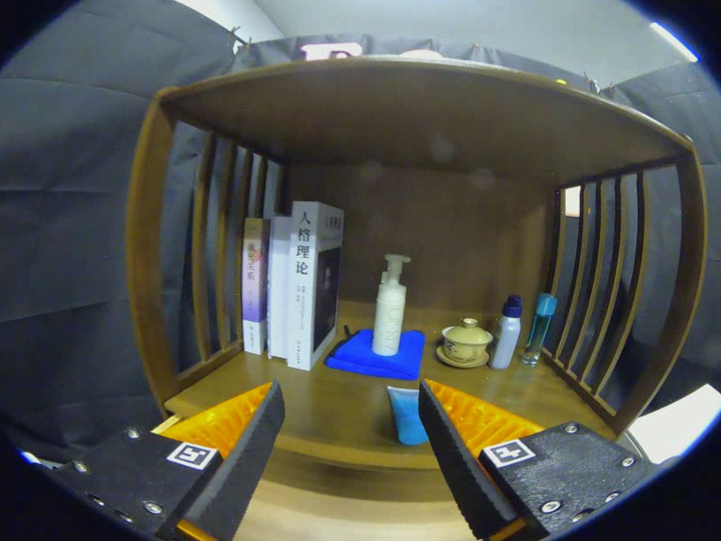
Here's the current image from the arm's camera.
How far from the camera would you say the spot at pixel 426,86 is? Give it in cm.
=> The spot at pixel 426,86 is at a depth of 18.5 cm.
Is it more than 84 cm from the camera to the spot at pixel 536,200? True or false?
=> False.
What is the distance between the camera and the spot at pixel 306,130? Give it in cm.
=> The distance from the camera to the spot at pixel 306,130 is 31.1 cm.
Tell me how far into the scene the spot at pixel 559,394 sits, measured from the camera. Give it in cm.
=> Looking through the camera, the spot at pixel 559,394 is about 30.8 cm away.
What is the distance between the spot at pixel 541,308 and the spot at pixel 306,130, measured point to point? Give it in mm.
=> The straight-line distance between the spot at pixel 541,308 and the spot at pixel 306,130 is 456 mm.
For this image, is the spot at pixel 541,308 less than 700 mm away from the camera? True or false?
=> True.
